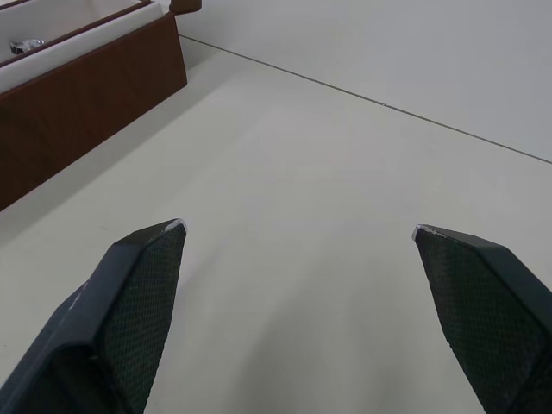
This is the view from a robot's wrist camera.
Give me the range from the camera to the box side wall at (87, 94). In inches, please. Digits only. 7.5
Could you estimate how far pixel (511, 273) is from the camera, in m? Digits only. 0.067
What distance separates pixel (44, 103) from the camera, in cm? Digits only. 17.1
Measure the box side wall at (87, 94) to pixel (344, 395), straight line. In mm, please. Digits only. 196
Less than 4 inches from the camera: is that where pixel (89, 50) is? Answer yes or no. no
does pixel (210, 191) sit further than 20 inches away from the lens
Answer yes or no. no
